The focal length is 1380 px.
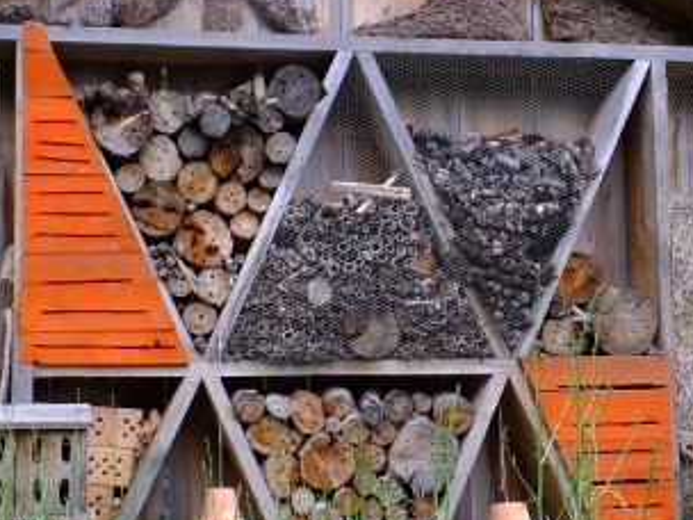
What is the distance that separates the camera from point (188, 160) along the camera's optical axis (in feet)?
18.1

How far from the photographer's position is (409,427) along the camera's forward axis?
555 cm

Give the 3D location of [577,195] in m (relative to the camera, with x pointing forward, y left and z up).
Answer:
(5.74, -0.95, 0.27)

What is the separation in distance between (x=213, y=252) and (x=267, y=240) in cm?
23

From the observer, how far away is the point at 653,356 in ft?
18.7

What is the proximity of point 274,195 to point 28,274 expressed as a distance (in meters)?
1.04

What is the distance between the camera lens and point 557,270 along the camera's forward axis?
565 centimetres

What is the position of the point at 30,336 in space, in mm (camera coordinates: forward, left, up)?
(5055, 1166, -282)

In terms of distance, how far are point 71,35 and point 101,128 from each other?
376 millimetres

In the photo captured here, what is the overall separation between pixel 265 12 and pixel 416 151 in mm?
828

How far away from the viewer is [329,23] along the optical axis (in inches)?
223

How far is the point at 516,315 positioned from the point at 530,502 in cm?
89

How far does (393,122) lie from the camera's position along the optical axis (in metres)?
5.58

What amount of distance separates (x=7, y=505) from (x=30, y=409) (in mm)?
539

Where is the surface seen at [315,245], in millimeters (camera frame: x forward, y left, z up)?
(5483, 124, 58)

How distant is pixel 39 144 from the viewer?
17.0ft

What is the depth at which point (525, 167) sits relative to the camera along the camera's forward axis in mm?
5770

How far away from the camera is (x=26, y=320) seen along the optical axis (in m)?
5.07
